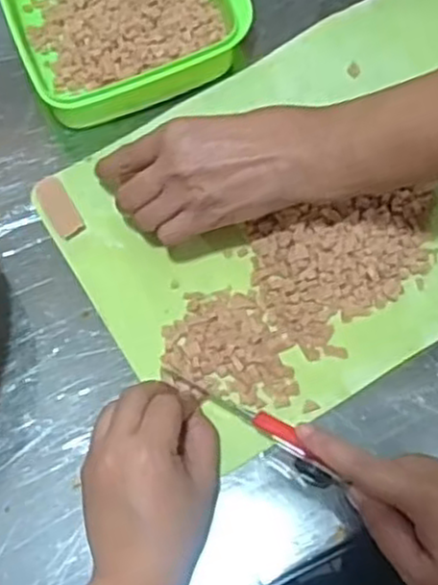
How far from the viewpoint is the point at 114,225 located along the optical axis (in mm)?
499

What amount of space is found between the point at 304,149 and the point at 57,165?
0.190m

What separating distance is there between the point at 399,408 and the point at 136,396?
16.2 cm

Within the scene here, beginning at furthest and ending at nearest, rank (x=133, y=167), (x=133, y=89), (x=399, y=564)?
1. (x=133, y=89)
2. (x=133, y=167)
3. (x=399, y=564)

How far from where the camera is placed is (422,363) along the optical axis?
1.523 feet

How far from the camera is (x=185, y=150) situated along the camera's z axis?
1.390 feet

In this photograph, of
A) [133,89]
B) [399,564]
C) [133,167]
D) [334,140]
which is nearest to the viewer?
[399,564]

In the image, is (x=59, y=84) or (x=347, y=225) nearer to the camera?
(x=347, y=225)

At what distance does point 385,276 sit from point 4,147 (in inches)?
10.91

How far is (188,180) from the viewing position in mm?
425

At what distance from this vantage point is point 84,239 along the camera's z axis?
0.495 meters

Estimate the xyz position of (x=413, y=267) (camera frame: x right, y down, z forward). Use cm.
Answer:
(12.4, -1.6, 48.3)

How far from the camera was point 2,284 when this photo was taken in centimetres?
49.6

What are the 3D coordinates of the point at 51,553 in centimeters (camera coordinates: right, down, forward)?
(-9.8, 15.2, 42.4)

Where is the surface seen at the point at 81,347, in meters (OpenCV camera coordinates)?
(-0.089, 0.036, 0.475)

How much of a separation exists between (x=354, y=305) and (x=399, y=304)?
28 mm

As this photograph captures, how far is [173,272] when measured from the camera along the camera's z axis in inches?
19.32

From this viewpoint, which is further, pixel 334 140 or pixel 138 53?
pixel 138 53

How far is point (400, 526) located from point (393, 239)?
188 millimetres

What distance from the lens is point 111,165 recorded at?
469 mm

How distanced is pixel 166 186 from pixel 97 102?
114 millimetres

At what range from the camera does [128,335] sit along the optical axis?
0.476 metres

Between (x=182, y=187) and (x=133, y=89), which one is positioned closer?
(x=182, y=187)
